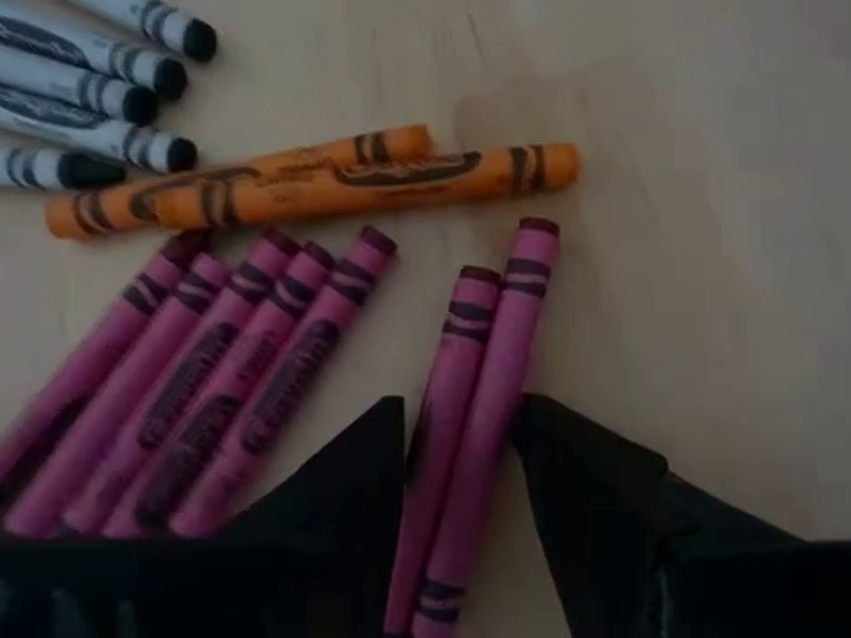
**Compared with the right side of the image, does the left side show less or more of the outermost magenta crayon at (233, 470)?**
more

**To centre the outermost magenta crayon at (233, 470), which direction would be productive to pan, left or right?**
left

